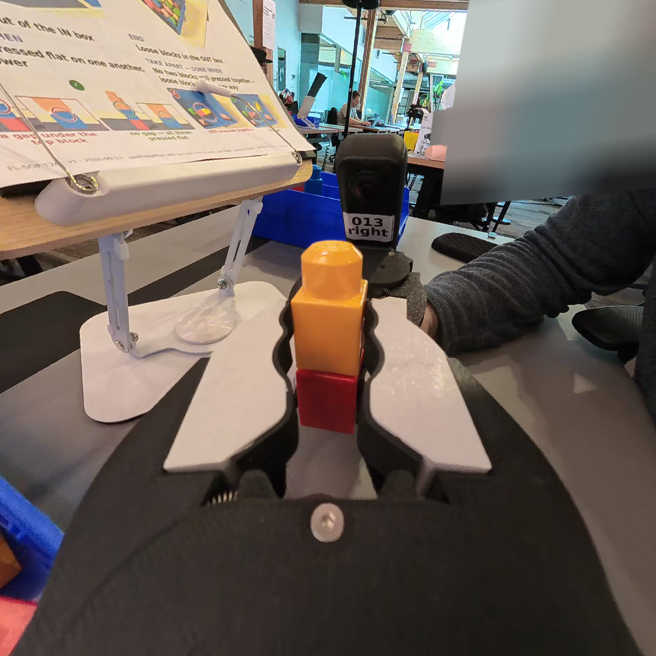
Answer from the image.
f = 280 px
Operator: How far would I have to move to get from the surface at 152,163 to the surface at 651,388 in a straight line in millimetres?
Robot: 485 mm.
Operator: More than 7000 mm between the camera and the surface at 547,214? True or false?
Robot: False.
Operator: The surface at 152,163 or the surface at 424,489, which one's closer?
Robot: The surface at 424,489.
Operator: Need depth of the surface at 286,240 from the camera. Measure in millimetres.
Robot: 546 mm.
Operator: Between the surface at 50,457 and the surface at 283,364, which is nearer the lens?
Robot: The surface at 283,364.
